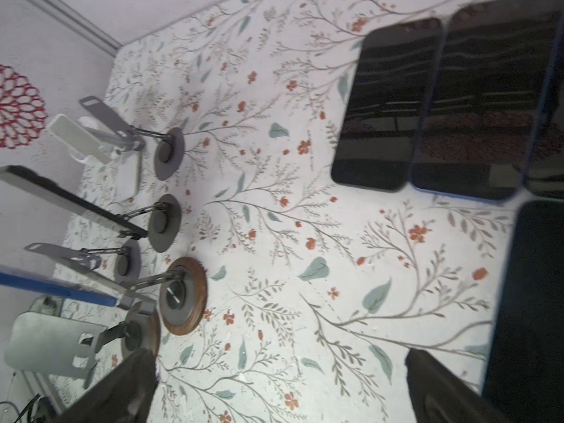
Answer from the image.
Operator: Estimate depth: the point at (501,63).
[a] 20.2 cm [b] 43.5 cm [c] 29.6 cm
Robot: a
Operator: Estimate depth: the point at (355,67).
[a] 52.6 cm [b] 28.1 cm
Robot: b
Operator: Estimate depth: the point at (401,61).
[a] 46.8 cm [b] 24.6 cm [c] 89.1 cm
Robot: b
